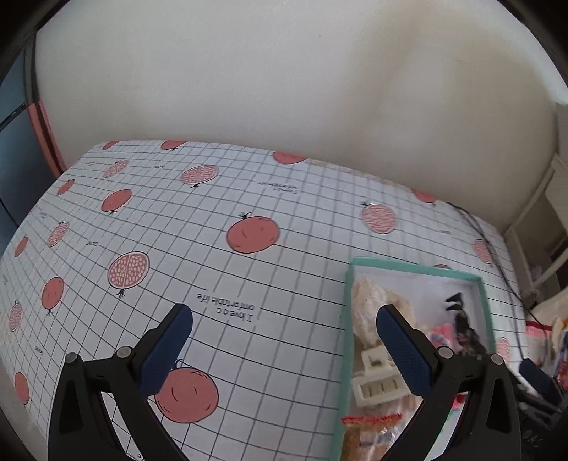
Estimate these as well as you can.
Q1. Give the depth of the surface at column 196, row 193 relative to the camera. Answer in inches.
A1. 13

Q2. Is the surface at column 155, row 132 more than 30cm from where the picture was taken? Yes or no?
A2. Yes.

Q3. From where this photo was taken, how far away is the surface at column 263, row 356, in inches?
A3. 8

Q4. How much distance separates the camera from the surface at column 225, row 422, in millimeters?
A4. 148

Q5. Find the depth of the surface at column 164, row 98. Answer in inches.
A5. 16

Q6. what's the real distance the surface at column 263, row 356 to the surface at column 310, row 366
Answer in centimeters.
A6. 5

